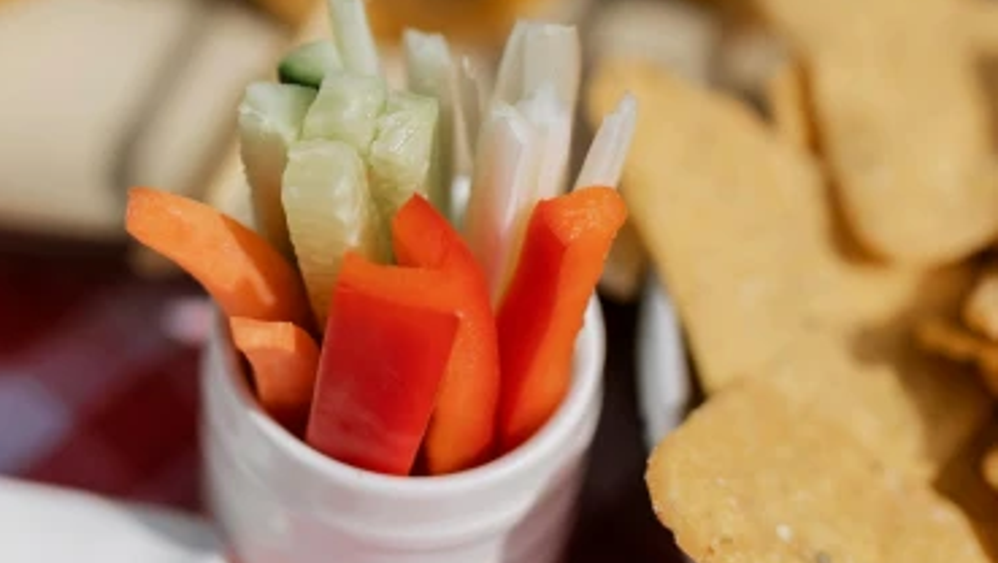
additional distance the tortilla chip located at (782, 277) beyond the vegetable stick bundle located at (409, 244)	5.8 cm
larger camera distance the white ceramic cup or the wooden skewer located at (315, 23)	the wooden skewer
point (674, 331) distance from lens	41.0 cm
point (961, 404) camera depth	41.2 cm
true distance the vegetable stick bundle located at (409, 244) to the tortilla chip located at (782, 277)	8.3 cm
